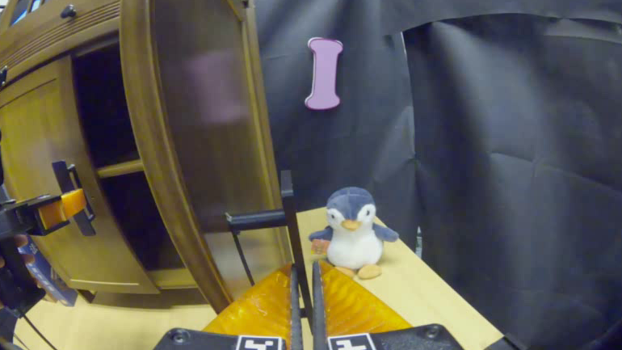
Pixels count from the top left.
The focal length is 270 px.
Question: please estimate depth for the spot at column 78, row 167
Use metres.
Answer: approx. 0.284 metres

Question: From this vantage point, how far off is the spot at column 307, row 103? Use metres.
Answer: approx. 0.954 metres

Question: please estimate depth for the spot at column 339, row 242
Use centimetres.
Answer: approx. 54.9 centimetres

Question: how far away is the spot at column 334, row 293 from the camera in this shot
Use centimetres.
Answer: approx. 10.4 centimetres

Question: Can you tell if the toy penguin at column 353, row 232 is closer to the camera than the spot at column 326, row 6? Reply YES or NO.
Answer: YES

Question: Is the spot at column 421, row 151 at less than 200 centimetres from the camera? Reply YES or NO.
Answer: YES

